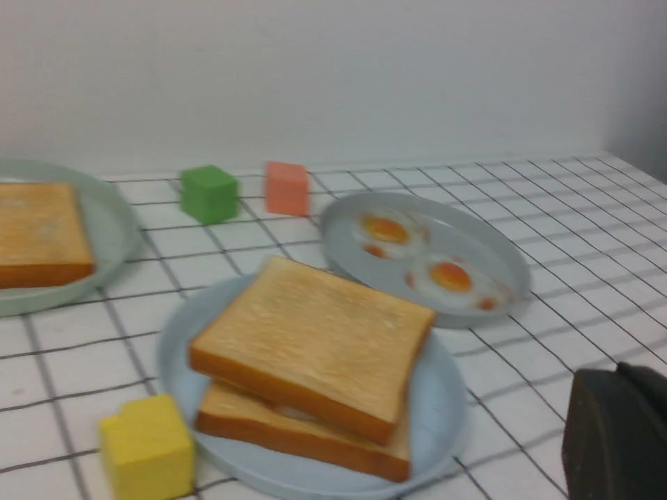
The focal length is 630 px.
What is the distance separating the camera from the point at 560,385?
46.9 cm

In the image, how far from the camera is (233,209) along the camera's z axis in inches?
22.24

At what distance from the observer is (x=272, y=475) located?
335mm

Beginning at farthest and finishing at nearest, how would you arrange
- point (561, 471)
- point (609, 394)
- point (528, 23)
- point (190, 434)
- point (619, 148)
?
point (619, 148)
point (528, 23)
point (561, 471)
point (190, 434)
point (609, 394)

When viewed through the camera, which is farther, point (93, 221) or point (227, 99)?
point (227, 99)

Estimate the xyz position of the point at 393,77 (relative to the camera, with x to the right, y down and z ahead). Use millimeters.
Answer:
(67, -192, 696)

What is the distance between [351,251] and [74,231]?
0.22 metres

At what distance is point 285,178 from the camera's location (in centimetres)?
57.7

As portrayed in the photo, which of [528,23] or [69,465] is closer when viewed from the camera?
[69,465]

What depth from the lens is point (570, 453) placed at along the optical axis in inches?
4.39

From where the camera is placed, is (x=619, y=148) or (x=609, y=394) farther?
(x=619, y=148)

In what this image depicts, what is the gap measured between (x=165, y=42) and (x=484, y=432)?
1.364 ft

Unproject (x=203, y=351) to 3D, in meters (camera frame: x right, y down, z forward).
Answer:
(-0.067, 0.053, 0.330)

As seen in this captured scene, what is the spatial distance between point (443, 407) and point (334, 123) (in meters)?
0.37

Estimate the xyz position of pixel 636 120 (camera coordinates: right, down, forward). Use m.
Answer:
(0.477, -0.205, 0.969)

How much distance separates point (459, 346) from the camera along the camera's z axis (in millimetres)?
484

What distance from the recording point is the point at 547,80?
825 millimetres

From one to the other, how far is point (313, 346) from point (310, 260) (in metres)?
0.19

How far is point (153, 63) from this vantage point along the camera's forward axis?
0.56 meters

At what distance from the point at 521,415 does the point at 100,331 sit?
286 millimetres

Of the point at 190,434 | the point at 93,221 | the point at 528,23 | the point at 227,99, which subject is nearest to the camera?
the point at 190,434

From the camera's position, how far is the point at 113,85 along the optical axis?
0.56 m

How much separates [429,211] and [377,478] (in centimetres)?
34.8
